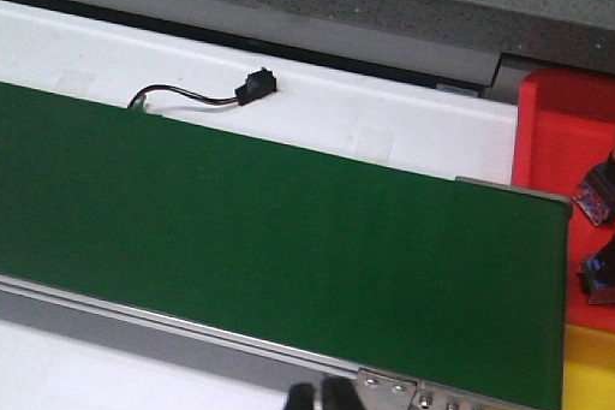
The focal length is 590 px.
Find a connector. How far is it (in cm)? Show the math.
Pixel: (260, 84)
Opposite edges: (236, 96), (273, 77)
Size in the image = √((273 - 236)² + (96 - 77)²) = 42 px
Actual size ≈ 3.9 cm
Depth = focal length × actual size / size in the image = 590 × 3.9 / 42 = 54.8 cm
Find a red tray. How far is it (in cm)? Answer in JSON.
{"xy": [572, 112], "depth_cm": 53.1}
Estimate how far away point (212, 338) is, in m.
0.340
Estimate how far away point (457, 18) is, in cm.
48.3
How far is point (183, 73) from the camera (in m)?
0.559
